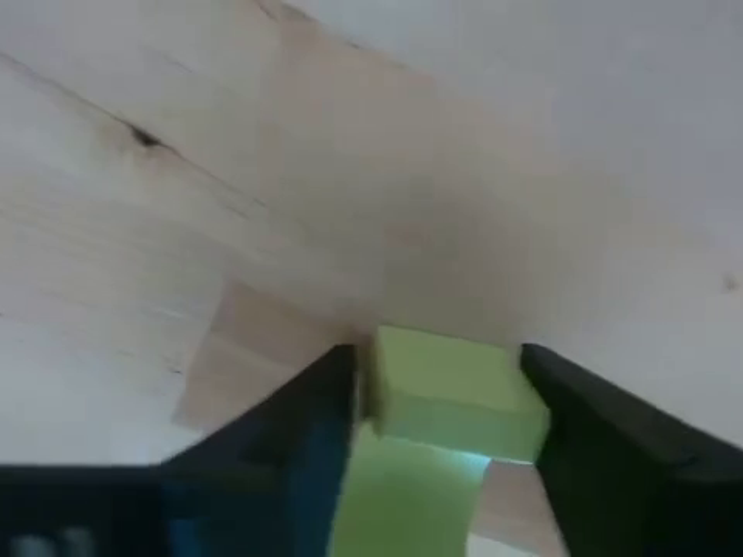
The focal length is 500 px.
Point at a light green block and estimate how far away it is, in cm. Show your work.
Position in the image: (412, 481)
Opposite edges: (343, 488), (472, 521)
Span in the image = √((472 − 343)² + (521 − 488)²) = 133 px
Real span ≈ 2.5 cm
Depth = focal length × real span / span in the image = 500 × 2.5 / 133 = 9.4 cm
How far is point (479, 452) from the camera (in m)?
0.082
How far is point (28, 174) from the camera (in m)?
0.094
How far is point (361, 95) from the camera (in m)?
0.096
